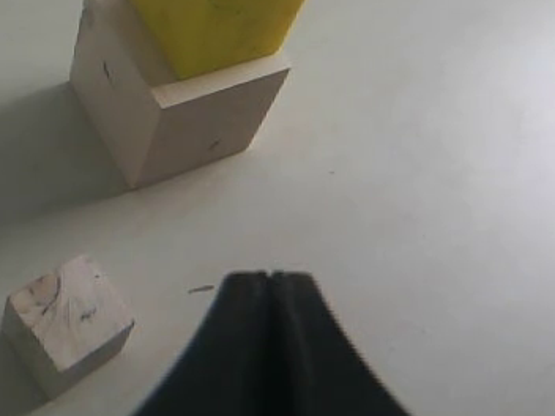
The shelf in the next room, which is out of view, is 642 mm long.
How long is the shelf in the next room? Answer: The shelf in the next room is 642 mm long.
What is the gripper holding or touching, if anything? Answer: Nothing
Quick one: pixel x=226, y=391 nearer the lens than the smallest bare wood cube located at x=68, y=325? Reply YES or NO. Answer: YES
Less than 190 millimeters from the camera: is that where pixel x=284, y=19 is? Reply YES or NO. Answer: NO
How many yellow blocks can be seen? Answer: There is one yellow block.
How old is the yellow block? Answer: I can't tell the yellow block's age from a photo.
